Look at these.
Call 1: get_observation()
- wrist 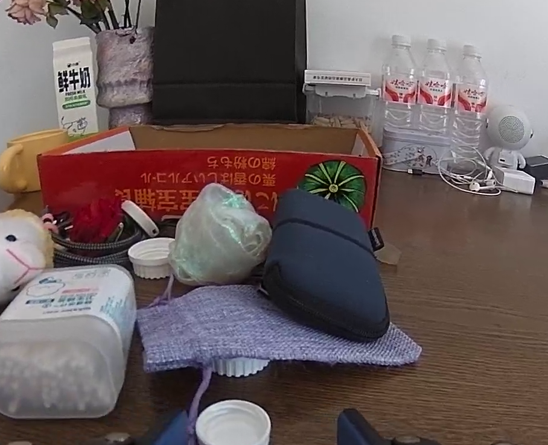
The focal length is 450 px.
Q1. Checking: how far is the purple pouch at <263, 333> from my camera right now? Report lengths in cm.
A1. 20.9 centimetres

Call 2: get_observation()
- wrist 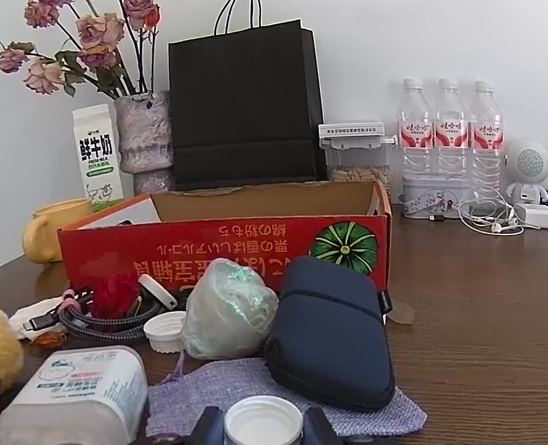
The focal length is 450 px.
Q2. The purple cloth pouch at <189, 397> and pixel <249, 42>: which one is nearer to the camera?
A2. the purple cloth pouch at <189, 397>

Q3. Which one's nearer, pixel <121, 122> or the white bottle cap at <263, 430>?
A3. the white bottle cap at <263, 430>

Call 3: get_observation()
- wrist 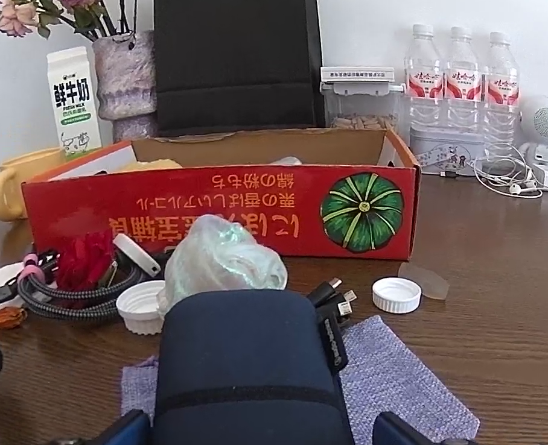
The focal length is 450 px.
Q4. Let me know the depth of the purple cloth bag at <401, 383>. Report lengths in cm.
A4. 19.1 centimetres

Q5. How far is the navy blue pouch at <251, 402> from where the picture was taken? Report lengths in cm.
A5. 12.2 centimetres

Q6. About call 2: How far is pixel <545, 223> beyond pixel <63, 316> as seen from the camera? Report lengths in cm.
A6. 25.7 centimetres

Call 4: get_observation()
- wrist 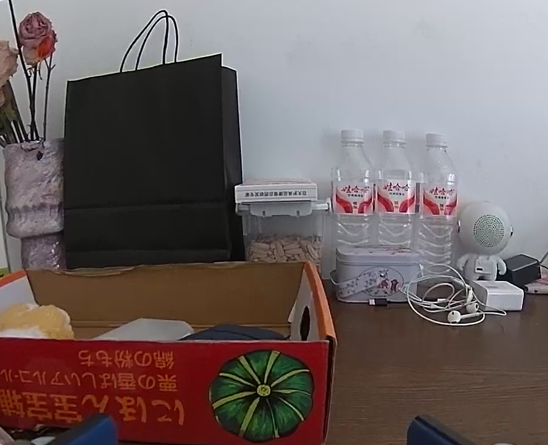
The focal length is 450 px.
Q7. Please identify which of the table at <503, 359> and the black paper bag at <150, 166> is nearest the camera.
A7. the table

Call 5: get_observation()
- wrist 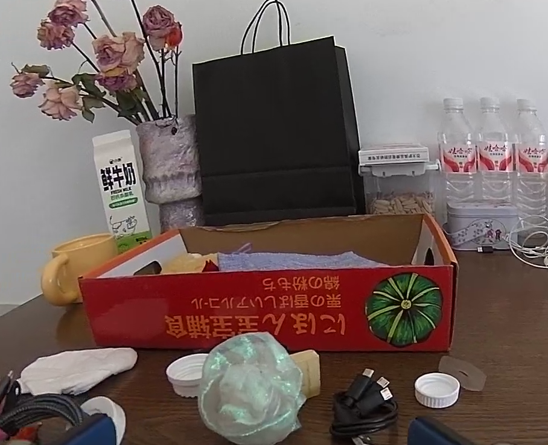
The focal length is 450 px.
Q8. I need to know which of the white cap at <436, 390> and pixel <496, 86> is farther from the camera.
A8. pixel <496, 86>

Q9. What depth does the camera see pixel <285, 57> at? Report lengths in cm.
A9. 67.4 centimetres

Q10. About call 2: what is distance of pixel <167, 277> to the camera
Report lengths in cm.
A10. 41.8 centimetres

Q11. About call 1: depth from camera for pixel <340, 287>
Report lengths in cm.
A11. 22.8 centimetres

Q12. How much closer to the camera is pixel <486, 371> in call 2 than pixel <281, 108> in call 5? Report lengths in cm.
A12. 43.9 centimetres

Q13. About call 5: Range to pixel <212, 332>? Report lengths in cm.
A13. 36.6 centimetres

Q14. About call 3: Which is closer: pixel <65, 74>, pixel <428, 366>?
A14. pixel <428, 366>

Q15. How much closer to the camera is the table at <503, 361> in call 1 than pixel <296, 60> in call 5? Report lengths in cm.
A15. 44.5 centimetres

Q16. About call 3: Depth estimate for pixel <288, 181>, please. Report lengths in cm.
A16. 31.8 centimetres

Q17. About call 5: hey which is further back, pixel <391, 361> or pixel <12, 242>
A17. pixel <12, 242>

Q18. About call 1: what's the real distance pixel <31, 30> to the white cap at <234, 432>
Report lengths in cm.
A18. 106.1 centimetres

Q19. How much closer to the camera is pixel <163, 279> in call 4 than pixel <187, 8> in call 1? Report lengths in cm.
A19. 24.6 centimetres

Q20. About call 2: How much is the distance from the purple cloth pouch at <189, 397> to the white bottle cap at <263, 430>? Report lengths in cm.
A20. 10.6 centimetres

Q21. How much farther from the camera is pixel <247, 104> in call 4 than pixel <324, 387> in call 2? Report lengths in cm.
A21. 47.7 centimetres

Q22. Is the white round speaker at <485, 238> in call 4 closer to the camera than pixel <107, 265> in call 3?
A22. no

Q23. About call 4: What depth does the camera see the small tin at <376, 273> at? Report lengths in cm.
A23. 55.3 centimetres

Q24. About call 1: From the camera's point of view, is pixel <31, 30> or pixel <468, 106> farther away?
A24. pixel <31, 30>

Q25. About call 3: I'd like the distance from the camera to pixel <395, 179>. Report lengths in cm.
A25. 30.6 centimetres

